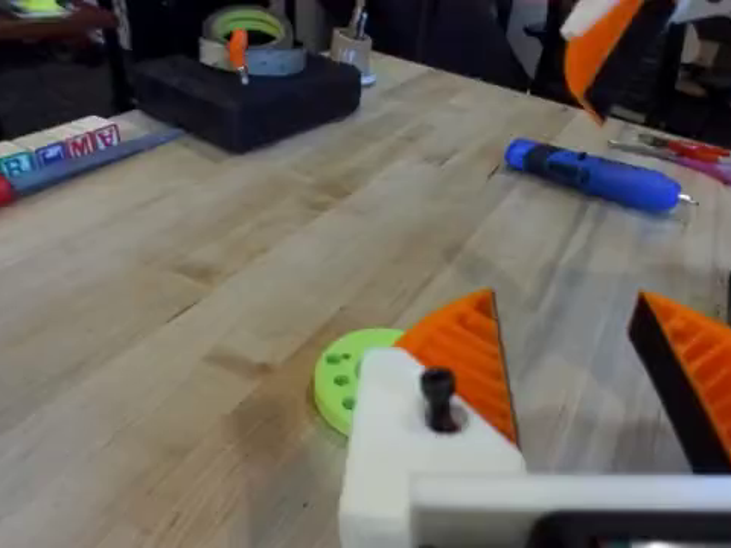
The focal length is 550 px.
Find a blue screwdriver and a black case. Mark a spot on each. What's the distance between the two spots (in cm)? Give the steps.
Blue screwdriver: pixel (641, 189), depth: about 62.5 cm
Black case: pixel (235, 114), depth: about 58.7 cm
Difference in the image plane: about 45.1 cm
Depth difference = 62.5 - 58.7 = 3.8 cm
Distance = sqrt(difference in the image plane^2 + depth difference^2) = sqrt(45.1^2 + 3.8^2) = 45.3 cm
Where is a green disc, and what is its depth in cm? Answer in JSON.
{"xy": [337, 367], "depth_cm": 35.4}
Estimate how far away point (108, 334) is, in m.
0.376
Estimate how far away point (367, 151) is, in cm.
67.6
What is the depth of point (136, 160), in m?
0.574
